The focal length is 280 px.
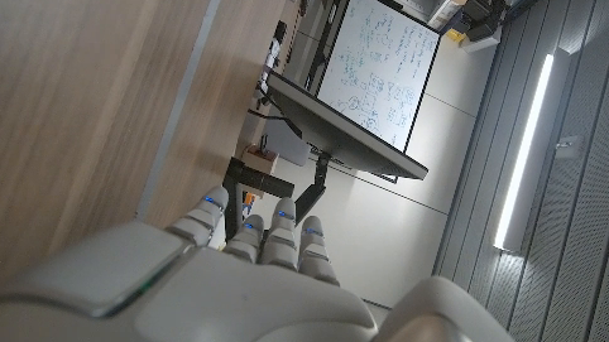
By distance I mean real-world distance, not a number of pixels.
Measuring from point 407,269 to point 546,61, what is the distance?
1709mm

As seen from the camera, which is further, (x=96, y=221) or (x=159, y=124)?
(x=159, y=124)

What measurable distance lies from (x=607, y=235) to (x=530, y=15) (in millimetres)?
1857

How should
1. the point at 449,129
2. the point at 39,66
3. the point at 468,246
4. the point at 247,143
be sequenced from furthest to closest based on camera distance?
the point at 449,129, the point at 468,246, the point at 247,143, the point at 39,66

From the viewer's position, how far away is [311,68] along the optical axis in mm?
2099

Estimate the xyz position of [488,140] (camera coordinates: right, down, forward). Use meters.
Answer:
(1.523, -0.231, 2.176)

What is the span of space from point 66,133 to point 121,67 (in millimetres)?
48

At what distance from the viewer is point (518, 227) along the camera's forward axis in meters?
1.55

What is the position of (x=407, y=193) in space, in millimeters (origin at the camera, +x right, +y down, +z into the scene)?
(916, 188, 2368)

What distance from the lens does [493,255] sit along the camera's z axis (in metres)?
1.71

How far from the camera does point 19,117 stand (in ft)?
0.44

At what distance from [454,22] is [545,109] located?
1000mm

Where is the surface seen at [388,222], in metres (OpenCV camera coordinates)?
(0.740, 0.421, 2.340)

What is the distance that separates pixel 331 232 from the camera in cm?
231.1

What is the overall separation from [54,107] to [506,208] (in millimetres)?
2024

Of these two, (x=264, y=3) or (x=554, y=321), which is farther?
(x=554, y=321)

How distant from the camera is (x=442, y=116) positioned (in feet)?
8.00

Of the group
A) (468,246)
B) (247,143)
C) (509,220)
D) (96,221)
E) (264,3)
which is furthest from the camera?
(468,246)

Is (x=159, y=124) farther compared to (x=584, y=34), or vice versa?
(x=584, y=34)

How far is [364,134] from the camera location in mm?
567

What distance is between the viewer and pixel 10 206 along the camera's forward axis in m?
0.14

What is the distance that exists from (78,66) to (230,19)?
19.7 cm

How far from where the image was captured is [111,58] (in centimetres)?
17.5
